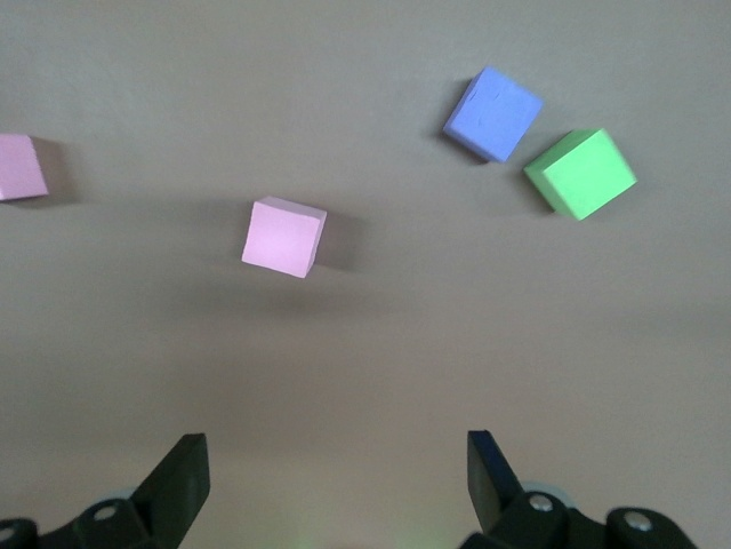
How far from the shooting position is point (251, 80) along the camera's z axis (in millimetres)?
432

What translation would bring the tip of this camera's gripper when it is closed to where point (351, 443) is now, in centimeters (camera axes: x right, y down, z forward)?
(-1.0, 14.4, 37.6)

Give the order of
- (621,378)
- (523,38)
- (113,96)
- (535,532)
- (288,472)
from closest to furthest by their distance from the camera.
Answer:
(535,532) < (523,38) < (113,96) < (621,378) < (288,472)

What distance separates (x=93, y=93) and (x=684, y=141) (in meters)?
0.591

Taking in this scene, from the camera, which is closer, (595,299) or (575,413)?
(595,299)

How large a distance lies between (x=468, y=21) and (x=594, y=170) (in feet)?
0.596

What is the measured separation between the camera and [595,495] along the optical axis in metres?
0.546

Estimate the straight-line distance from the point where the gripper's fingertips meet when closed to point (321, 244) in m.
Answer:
0.326

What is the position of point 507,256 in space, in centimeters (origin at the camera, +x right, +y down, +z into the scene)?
(14.8, -2.1, 47.0)

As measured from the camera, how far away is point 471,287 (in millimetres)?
481

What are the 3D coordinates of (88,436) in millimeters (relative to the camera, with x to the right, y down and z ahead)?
(-353, 202, 552)

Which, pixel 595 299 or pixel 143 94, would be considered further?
pixel 595 299

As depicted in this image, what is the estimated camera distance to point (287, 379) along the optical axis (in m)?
0.519

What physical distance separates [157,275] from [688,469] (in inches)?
26.25

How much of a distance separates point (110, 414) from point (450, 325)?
43.0 cm

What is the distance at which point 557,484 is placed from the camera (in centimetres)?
54.4

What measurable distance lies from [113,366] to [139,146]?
260 mm

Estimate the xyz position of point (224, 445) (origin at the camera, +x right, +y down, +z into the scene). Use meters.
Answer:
(-0.179, 0.211, 0.548)

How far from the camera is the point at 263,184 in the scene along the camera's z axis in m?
0.459

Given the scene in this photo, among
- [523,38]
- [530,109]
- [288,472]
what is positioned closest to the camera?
[530,109]

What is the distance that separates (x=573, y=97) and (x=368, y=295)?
0.285 metres

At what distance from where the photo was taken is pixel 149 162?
1.500ft

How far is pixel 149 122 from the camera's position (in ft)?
1.464

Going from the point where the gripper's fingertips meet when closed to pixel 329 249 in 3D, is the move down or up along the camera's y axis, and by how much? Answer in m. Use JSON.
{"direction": "up", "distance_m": 0.088}

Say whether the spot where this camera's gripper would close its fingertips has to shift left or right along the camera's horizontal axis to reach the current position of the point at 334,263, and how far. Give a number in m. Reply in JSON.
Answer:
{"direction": "left", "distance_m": 0.026}

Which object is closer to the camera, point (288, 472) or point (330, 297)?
point (330, 297)

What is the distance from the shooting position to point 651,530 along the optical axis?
9.1 cm
